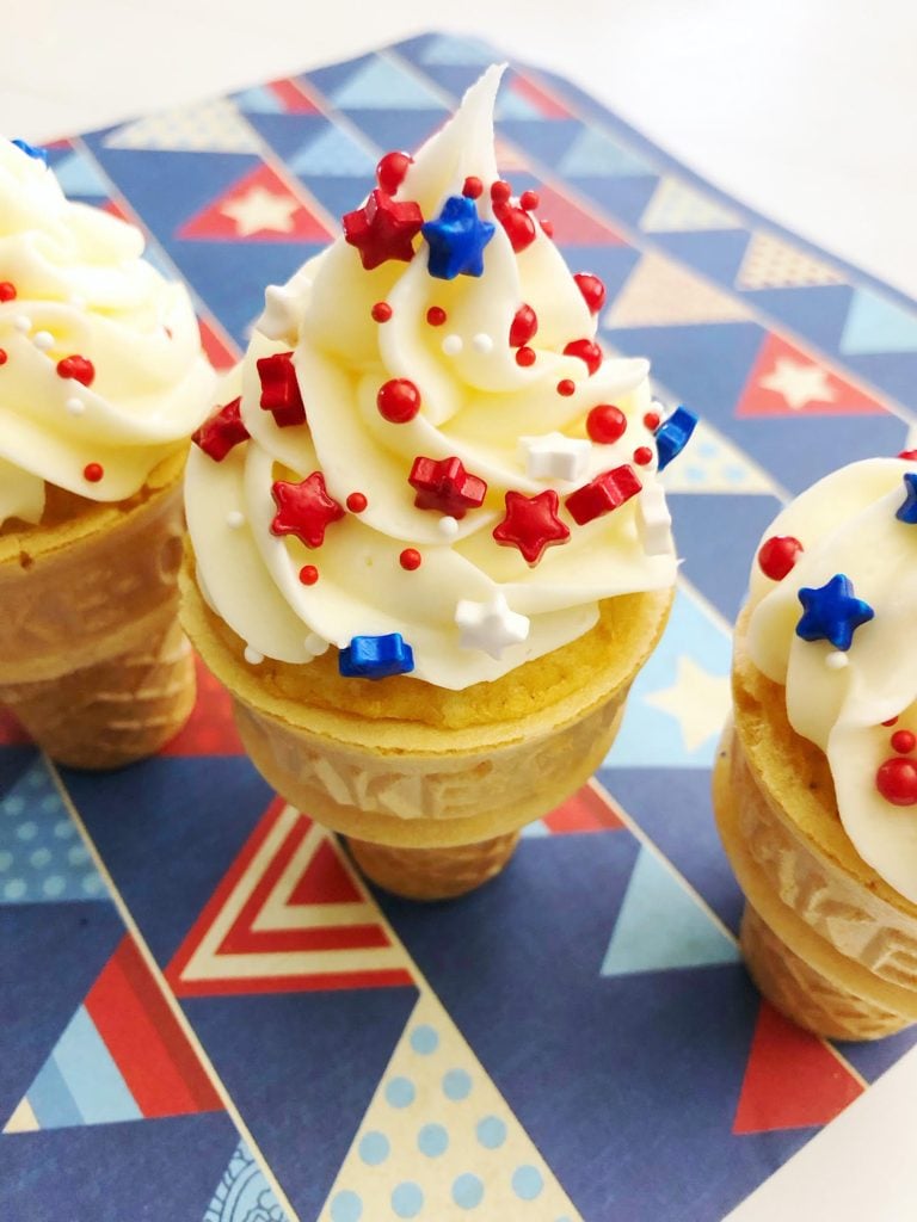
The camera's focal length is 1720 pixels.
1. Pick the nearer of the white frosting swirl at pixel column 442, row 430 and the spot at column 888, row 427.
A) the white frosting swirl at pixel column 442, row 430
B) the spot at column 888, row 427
A
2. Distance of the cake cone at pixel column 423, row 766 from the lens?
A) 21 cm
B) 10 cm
A
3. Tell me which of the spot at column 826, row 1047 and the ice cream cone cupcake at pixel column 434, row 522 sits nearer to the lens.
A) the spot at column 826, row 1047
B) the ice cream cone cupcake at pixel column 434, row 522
B
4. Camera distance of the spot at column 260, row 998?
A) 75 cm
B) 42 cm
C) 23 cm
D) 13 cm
C
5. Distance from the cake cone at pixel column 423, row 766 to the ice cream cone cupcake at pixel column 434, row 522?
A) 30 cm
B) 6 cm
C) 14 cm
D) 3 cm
D
